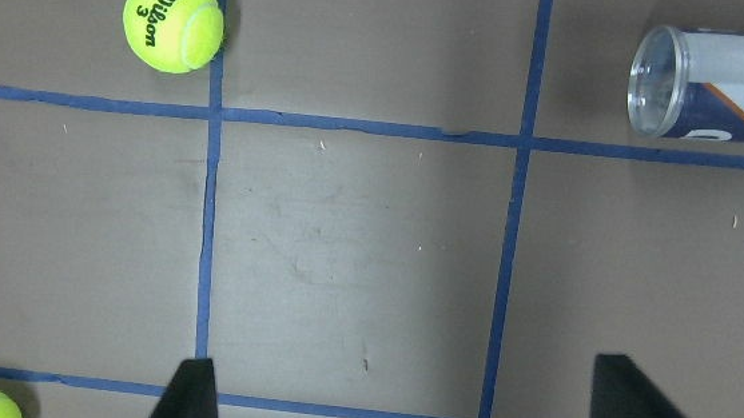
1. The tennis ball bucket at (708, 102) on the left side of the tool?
No
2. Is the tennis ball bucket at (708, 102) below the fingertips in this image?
No.
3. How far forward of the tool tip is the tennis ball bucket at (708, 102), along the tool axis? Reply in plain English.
In the gripper's forward direction, the gap from the tips to the tennis ball bucket at (708, 102) measures 10.1 in.
